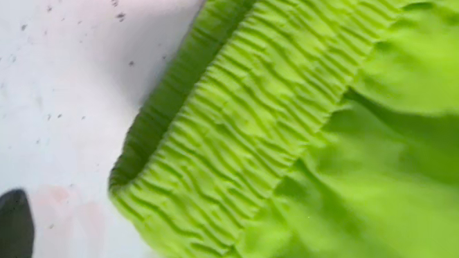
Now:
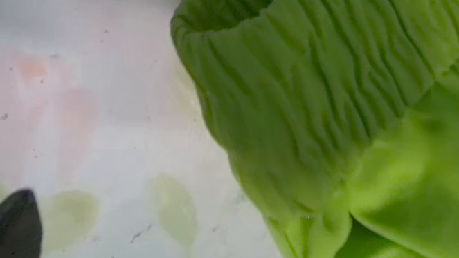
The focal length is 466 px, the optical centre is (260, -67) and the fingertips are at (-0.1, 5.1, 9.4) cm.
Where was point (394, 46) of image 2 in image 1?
[248, 160]
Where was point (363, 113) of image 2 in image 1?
[235, 207]
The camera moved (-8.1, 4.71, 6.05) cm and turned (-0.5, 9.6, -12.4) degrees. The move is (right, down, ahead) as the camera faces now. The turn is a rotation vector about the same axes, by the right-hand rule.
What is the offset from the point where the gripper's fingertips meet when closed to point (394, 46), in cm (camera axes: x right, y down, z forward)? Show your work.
Match in image 1: (248, 160)
Lens distortion: small
With the camera's turn undone = (248, 160) rotated by (0.5, -9.6, 12.4) degrees = (120, 145)
Disparity in x = 120 - 394 = -274 px
Pixels from centre = 120 - 260 = -140 px
Depth = (focal length * move right - pixels from centre * move ahead) / disparity = (466 * (-8.1) - (-140) * 6.05) / (-274) = (-3774.6 - (-847)) / (-274) = -2927.6 / (-274) = 10.7 cm
Right of the camera ~ 3.1 cm
Down from the camera ~ 2.4 cm
Offset = (right, down, depth) - fingertips = (3.1, 2.4, 10.7) - (-0.1, 5.1, 9.4) = (3.2, -2.7, 1.3) cm
If I closed now, would that point be between the fingertips? no
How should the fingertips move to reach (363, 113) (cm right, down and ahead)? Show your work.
Match in image 1: (235, 207)
Lens distortion: small
With the camera's turn undone = (235, 207) rotated by (0.5, -9.6, 12.4) degrees = (96, 190)
Disparity in x = 96 - 363 = -267 px
Pixels from centre = 96 - 260 = -164 px
Depth = (focal length * move right - pixels from centre * move ahead) / disparity = (466 * (-8.1) - (-164) * 6.05) / (-267) = (-3774.6 - (-992.2)) / (-267) = -2782.4 / (-267) = 10.4 cm
Right of the camera ~ 2.3 cm
Down from the camera ~ 3.7 cm
Offset = (right, down, depth) - fingertips = (2.3, 3.7, 10.4) - (-0.1, 5.1, 9.4) = (2.4, -1.4, 1.0) cm
If I closed now, would that point be between the fingertips? maybe
